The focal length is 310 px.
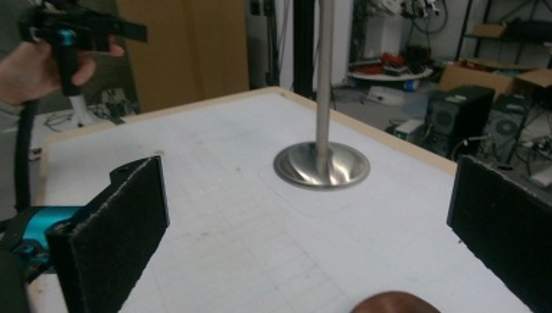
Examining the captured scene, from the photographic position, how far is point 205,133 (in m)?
0.606

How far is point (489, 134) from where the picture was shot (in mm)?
1533

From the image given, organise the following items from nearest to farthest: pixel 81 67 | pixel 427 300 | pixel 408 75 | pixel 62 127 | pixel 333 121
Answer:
pixel 427 300
pixel 81 67
pixel 333 121
pixel 62 127
pixel 408 75

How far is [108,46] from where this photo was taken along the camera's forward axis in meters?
0.407

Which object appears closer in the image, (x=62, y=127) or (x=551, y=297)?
(x=551, y=297)

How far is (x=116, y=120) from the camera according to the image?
0.715 m

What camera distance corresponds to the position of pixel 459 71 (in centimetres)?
237.6

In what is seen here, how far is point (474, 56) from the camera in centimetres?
283.5

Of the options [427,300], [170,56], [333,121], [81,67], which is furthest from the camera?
[170,56]

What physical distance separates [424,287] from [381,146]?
29.1 centimetres

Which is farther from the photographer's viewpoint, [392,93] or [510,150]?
[392,93]

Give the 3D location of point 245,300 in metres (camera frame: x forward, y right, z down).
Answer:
(0.281, -0.027, 0.130)

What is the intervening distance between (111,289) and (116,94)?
100.26 inches

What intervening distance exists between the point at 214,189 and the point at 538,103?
276.4cm

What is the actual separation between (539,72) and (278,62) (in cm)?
185.7

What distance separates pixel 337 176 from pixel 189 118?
37.8 cm

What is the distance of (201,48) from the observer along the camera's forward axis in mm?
1941

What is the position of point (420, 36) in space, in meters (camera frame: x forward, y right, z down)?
(3.176, 1.463, -1.216)

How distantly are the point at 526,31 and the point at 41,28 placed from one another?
3.051m

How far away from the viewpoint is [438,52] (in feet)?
10.090

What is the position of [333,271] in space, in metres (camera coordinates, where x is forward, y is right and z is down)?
(0.306, 0.056, 0.113)

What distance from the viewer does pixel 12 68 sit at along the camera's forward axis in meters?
0.380

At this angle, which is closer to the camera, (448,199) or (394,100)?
(448,199)
